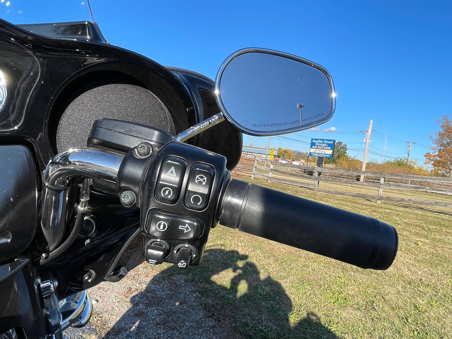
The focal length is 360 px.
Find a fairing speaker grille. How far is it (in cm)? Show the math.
Location: (110, 108)
Endpoints: (58, 123), (161, 102)
Apparent size = sqrt((161 - 58)**2 + (123 - 102)**2) = 105 px
Real size ~ 13.3 cm
Distance from the camera = focal length * real size / apparent size = 360 * 13.3 / 105 = 45.6 cm
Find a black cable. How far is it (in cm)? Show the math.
Location: (73, 232)
Endpoints: (41, 264), (89, 180)
Apparent size = sqrt((89 - 41)**2 + (264 - 180)**2) = 97 px
Real size ~ 10.8 cm
Distance from the camera = focal length * real size / apparent size = 360 * 10.8 / 97 = 40.1 cm
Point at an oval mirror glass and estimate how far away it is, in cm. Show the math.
Location: (274, 92)
Endpoints: (215, 84), (334, 101)
Apparent size = sqrt((334 - 215)**2 + (101 - 84)**2) = 120 px
Real size ~ 14.6 cm
Distance from the camera = focal length * real size / apparent size = 360 * 14.6 / 120 = 43.8 cm
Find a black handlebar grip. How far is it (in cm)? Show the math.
Location: (309, 225)
Endpoints: (223, 199), (396, 251)
Apparent size = sqrt((396 - 223)**2 + (251 - 199)**2) = 181 px
Real size ~ 14.1 cm
Distance from the camera = focal length * real size / apparent size = 360 * 14.1 / 181 = 28.0 cm
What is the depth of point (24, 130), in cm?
36.6
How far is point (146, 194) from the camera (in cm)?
26.7
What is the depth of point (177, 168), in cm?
26.5
